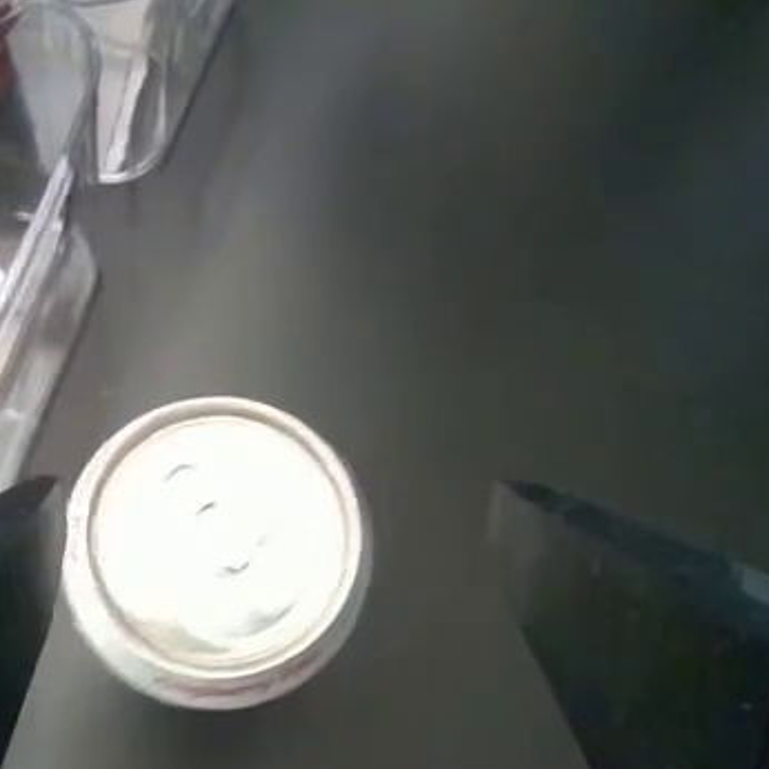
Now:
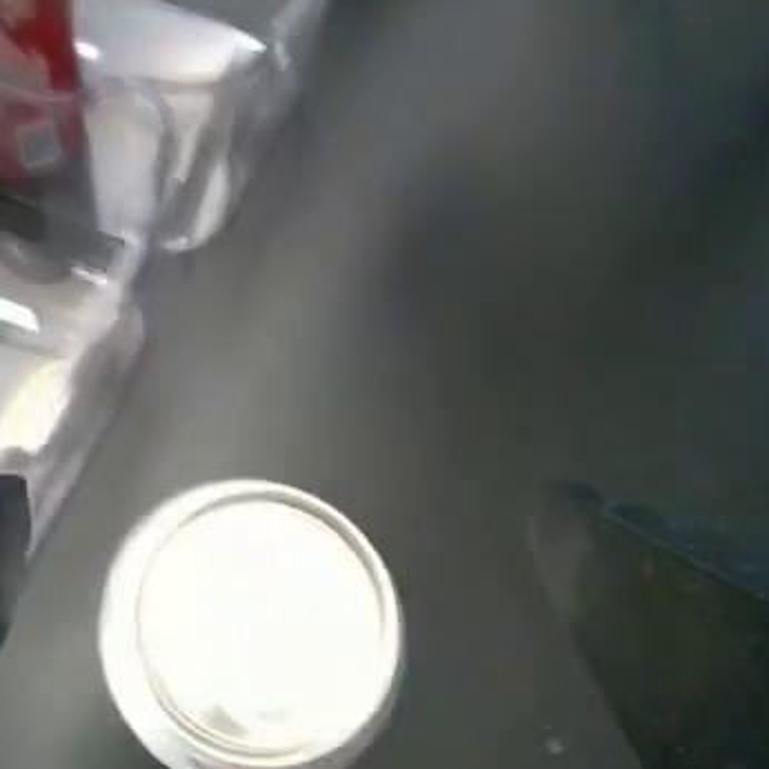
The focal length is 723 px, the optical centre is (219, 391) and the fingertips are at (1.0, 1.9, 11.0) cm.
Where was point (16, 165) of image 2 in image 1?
out of view
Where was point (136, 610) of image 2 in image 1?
[89, 539]
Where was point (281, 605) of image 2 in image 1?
[240, 516]
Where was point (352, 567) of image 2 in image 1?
[306, 465]
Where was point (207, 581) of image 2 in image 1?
[163, 502]
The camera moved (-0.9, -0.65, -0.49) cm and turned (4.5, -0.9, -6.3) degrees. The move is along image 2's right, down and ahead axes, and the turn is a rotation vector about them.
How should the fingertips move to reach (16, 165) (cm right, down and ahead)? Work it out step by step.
Match in image 1: out of view, so can't triangulate
Estimated depth: about 31.8 cm
Right of the camera = (x - centre x) * depth / focal length = (16 - 219) * 31.8 / 723 = -8.9 cm
Down from the camera = (y - centre y) * depth / focal length = (165 - 391) * 31.8 / 723 = -9.9 cm
From the fingertips = (right, down, depth) - fingertips = (-8.9, -9.9, 31.8) - (1.0, 1.9, 11.0) = (-9.9, -11.8, 20.8) cm
Between the fingers? no
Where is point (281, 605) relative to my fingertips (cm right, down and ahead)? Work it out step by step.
Match in image 1: (240, 516)
Lens distortion: small
With the camera's turn undone = (240, 516) rotated by (-4.5, 0.9, 6.3) degrees = (235, 578)
Shift in x = 235 - 281 = -46 px
Pixels from centre = 235 - 219 = 16 px
Depth = (focal length * move right - pixels from centre * move ahead) / shift = (723 * (-0.9) - 16 * (-0.49)) / (-46) = (-650.7 - (-7.84)) / (-46) = -642.86 / (-46) = 14.0 cm
Right of the camera = (x - centre x) * depth / focal length = (281 - 219) * 14.0 / 723 = 1.2 cm
Down from the camera = (y - centre y) * depth / focal length = (605 - 391) * 14.0 / 723 = 4.1 cm
From the fingertips = (right, down, depth) - fingertips = (1.2, 4.1, 14.0) - (1.0, 1.9, 11.0) = (0.2, 2.2, 3.0) cm
Between the fingers? no
